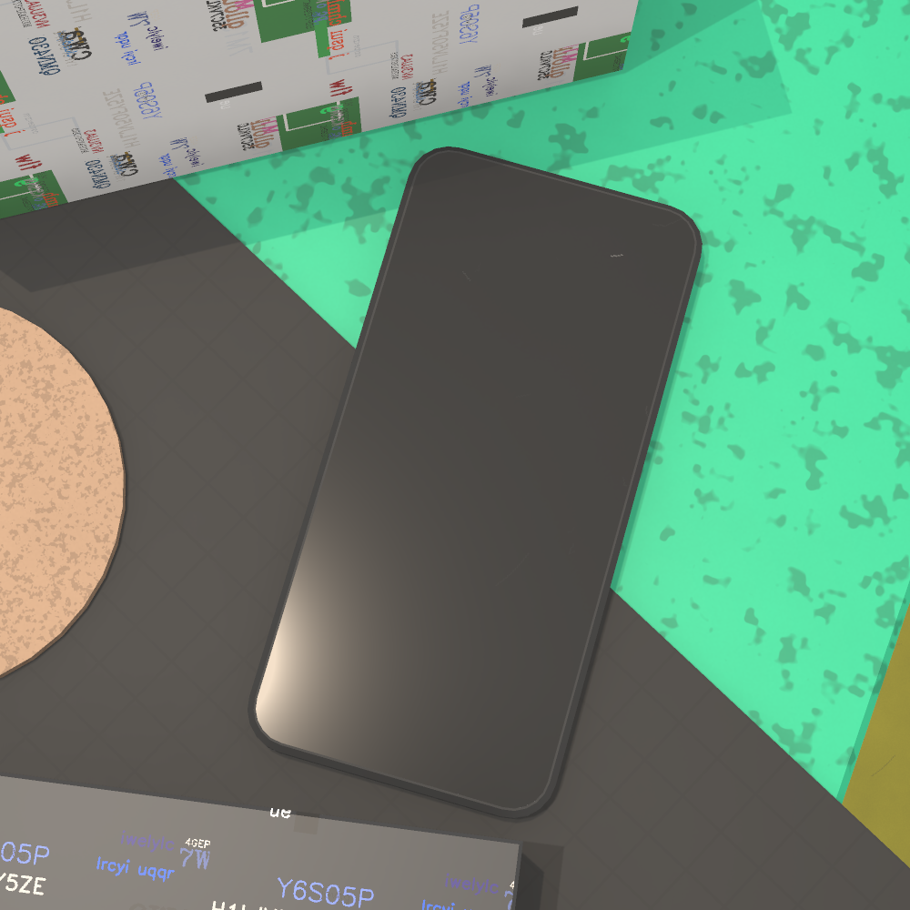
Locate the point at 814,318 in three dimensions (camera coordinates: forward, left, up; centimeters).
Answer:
(52.6, -8.6, 3.3)

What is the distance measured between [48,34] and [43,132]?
5.0cm

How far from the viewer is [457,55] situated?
0.498 meters

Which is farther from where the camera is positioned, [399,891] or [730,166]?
[730,166]

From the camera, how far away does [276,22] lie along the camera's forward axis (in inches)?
17.90

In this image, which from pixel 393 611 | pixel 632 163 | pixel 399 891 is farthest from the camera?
pixel 632 163

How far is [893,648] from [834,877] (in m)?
0.055

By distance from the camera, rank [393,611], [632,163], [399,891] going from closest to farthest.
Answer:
[399,891], [393,611], [632,163]

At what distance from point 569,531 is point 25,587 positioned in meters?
0.125

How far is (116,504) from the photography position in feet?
1.666

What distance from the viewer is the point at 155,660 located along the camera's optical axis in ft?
1.656

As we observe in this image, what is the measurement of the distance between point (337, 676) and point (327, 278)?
3.83 inches

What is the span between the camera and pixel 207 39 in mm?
454

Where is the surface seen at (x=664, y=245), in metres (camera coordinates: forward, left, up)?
(0.518, -0.049, 0.049)

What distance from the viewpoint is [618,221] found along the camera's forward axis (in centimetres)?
51.9

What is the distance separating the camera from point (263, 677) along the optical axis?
0.496 metres

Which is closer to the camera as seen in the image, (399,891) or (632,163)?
(399,891)

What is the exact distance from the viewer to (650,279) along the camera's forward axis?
20.31 inches

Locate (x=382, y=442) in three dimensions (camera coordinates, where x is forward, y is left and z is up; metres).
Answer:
(0.507, 0.017, 0.003)

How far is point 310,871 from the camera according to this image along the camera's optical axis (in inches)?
17.92

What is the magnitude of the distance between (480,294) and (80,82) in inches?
4.28

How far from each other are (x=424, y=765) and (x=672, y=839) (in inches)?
2.33
